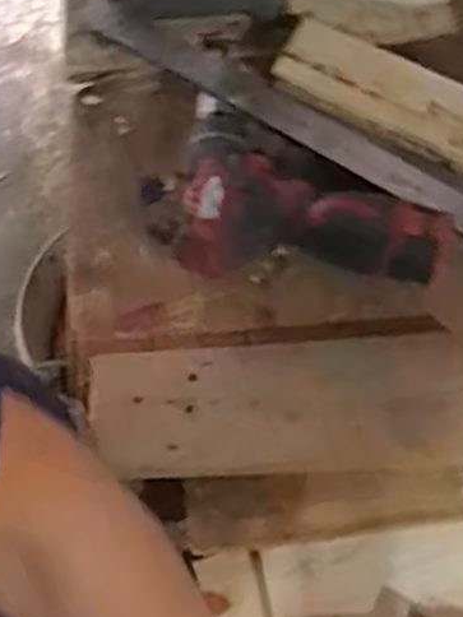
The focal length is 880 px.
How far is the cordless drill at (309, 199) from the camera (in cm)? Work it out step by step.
Opposite edges: (188, 148), (435, 274)
Physical size ≈ 20.4 cm
Size in the image = sqrt((435 - 188)^2 + (274 - 148)^2) = 277 px
Depth = focal length * physical size / size in the image = 880 * 20.4 / 277 = 64.8 cm
